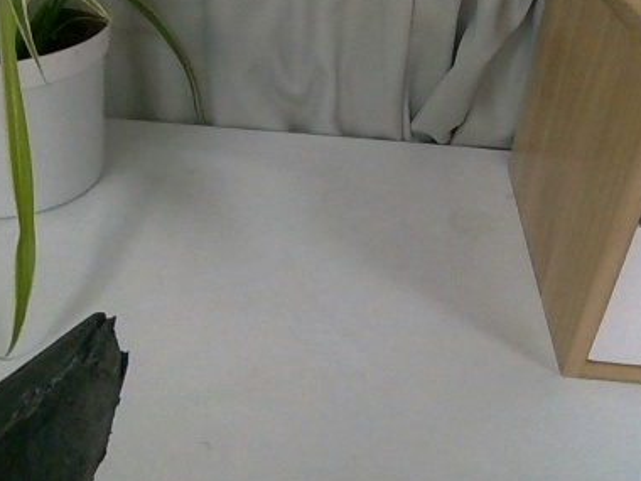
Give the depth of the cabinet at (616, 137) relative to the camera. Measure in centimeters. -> 34.8 centimeters
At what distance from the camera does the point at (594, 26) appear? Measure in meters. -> 0.400 meters
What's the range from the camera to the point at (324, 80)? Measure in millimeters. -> 621 millimeters
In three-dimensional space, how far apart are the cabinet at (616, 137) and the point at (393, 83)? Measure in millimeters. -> 287 millimeters
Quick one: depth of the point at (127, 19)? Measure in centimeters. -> 61.2 centimeters
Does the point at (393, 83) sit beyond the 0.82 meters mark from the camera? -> No
